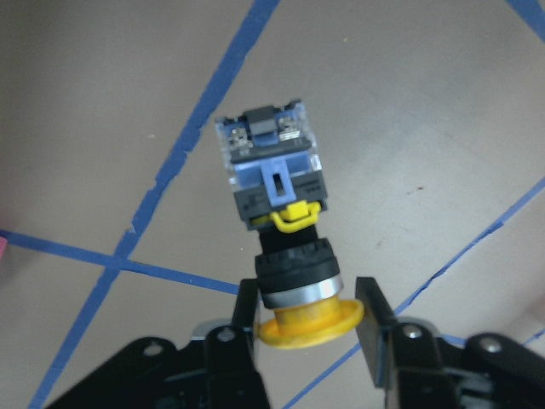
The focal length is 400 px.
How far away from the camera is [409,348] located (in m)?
0.103

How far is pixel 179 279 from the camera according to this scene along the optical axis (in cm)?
26.4

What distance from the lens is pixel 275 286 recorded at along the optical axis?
0.128 meters

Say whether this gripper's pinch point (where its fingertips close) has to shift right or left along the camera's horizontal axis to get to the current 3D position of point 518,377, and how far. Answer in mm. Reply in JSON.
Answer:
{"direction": "right", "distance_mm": 44}

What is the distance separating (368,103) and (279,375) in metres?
0.272

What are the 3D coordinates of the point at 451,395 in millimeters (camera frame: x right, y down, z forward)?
(34, 38, 79)

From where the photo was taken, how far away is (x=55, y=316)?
10.32 inches

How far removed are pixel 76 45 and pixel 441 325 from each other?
0.382 m

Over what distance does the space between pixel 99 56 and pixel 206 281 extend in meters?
0.158

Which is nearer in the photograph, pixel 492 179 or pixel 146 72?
pixel 146 72

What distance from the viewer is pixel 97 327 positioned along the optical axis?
0.279 m

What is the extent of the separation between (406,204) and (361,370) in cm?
21.3

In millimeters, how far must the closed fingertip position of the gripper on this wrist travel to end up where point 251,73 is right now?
106

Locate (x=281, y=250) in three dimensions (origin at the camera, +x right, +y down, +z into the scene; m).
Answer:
(0.001, 0.015, 0.129)

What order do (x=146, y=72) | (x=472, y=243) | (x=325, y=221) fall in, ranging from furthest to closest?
1. (x=472, y=243)
2. (x=325, y=221)
3. (x=146, y=72)

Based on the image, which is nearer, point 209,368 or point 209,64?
point 209,368

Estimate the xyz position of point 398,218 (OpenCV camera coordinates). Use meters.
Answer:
(0.083, 0.010, 0.276)

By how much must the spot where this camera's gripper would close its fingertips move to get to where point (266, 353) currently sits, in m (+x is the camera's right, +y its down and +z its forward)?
(-0.022, 0.089, 0.180)

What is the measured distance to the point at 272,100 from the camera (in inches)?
7.79

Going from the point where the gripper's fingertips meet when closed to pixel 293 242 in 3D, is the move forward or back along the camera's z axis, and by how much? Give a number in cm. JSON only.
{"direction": "back", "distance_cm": 3.0}

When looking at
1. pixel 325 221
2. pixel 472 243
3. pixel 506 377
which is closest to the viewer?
pixel 506 377

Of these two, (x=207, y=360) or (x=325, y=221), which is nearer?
(x=207, y=360)

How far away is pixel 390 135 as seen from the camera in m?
0.229

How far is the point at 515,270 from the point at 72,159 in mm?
362

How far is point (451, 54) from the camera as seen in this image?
0.204 m

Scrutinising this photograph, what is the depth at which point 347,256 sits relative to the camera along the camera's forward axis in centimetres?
29.1

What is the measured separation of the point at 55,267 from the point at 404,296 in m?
0.266
